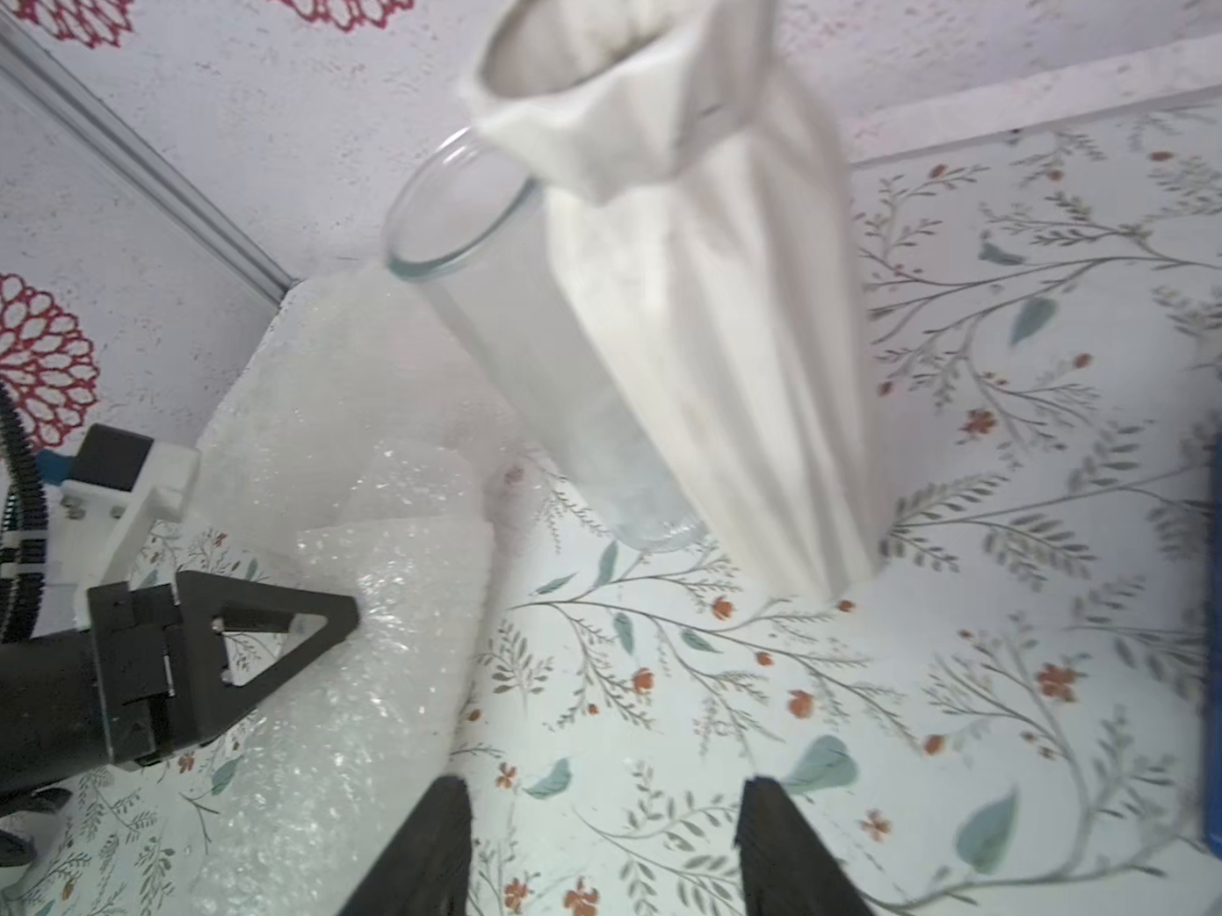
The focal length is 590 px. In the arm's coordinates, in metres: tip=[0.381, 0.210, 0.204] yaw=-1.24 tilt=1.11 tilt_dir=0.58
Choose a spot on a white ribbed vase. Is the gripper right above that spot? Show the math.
White ribbed vase: pixel (709, 327)
Going straight down, the gripper lands at: (820, 869)
Offset right in the picture ≈ 0.025 m, ignoring height (the point only appears left of the landing spot because of the viewpoint)
Offset up in the picture ≈ 0.095 m
Picture right, in the arm's axes = (cos(yaw), sin(yaw)) = (cos(-1.24), sin(-1.24)) = (0.325, -0.946)
Picture up, in the arm's axes = (-sin(yaw), cos(yaw)) = (0.946, 0.325)
Move = offset right × picture right + offset up × picture up = 0.025 × (0.325, -0.946) + 0.095 × (0.946, 0.325) = (0.098, 0.007) m
New position = tip + move = (0.381, 0.210) + (0.098, 0.007) = (0.479, 0.217) m
Distance to move = √(0.098² + 0.007²) = 0.098 m
Lined up (within 0.02 m)? 0.098 ≥ 0.02, so no
